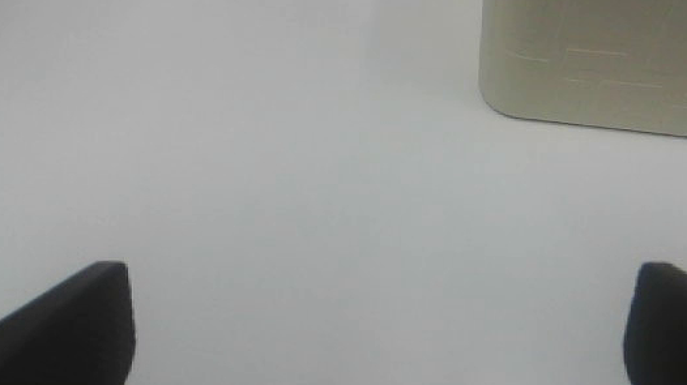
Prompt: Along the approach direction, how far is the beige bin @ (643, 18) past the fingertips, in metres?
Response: 0.27 metres

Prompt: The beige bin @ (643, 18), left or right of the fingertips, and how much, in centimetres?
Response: 16 centimetres right

